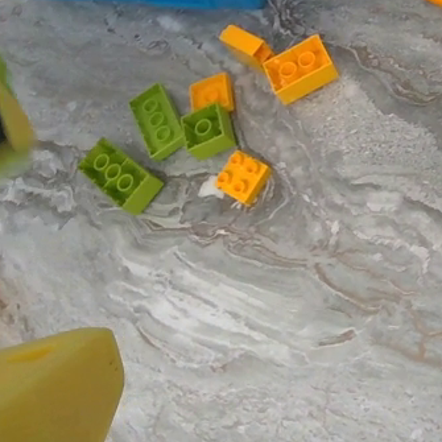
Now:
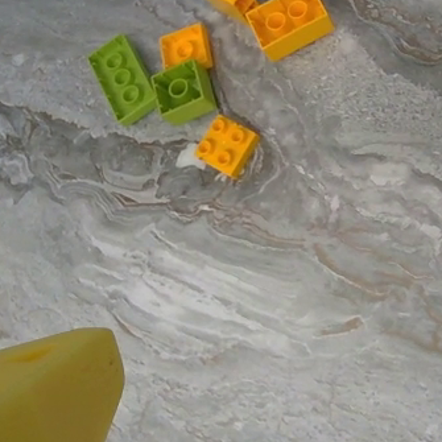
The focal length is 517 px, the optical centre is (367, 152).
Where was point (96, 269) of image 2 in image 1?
[125, 286]
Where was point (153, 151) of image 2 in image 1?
[180, 182]
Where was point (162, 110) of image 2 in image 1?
[188, 145]
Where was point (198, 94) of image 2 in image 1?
[219, 132]
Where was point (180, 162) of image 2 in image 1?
[202, 192]
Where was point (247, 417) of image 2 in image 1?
[249, 421]
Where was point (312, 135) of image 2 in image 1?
[317, 167]
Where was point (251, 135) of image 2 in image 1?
[263, 167]
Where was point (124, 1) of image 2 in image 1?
[162, 56]
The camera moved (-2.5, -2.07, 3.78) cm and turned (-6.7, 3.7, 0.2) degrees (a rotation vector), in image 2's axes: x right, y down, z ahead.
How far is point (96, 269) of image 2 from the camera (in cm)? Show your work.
Same point in image 1: (125, 286)
Lens distortion: small
Corrected for the turn = (125, 286) rotated by (6.7, -3.7, -0.2) degrees = (90, 227)
Disparity in y = 227 - 269 = -42 px
Pixels from centre = 227 - 152 = 75 px
Depth = (focal length * move down - pixels from centre * move ahead) / disparity = (517 * (-2.07) - 75 * 3.78) / (-42) = (-1070.19 - 283.5) / (-42) = -1353.69 / (-42) = 32.2 cm
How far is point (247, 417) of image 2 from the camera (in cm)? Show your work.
Same point in image 1: (249, 421)
Lens distortion: small
Corrected for the turn = (249, 421) rotated by (6.7, -3.7, -0.2) degrees = (221, 352)
Disparity in y = 352 - 417 = -65 px
Pixels from centre = 352 - 152 = 200 px
Depth = (focal length * move down - pixels from centre * move ahead) / disparity = (517 * (-2.07) - 200 * 3.78) / (-65) = (-1070.19 - 756) / (-65) = -1826.19 / (-65) = 28.1 cm
